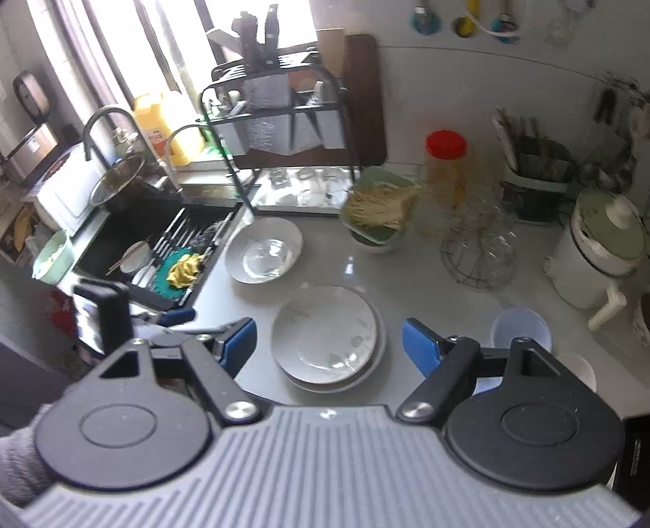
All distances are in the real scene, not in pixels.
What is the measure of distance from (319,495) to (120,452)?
36 millimetres

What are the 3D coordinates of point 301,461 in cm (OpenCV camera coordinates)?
(-0.4, 3.6, 4.1)

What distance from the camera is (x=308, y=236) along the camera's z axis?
2.216 feet

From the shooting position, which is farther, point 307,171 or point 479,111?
point 307,171

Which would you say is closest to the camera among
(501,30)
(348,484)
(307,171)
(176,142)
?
(348,484)

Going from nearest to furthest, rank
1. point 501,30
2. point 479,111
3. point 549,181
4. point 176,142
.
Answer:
point 501,30 < point 549,181 < point 479,111 < point 176,142

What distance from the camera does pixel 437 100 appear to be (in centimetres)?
54.9

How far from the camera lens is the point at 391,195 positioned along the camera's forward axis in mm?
510

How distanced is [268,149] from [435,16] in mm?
455

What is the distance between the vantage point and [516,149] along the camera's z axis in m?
0.475

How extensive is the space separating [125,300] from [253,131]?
1.565ft

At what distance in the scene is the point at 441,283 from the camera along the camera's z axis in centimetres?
53.6

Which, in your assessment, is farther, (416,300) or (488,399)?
(416,300)

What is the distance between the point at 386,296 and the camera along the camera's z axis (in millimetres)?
543

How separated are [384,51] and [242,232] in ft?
1.716

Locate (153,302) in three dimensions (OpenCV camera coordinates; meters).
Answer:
(-0.426, 0.133, 0.632)

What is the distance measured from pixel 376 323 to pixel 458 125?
46.1cm

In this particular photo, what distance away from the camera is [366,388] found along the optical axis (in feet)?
1.444

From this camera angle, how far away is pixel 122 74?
0.797m

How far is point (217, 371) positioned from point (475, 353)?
7.4 centimetres

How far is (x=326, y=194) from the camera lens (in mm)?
725

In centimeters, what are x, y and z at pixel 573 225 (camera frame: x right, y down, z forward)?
(44.7, -4.2, 39.9)

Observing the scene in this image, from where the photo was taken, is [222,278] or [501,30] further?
[222,278]
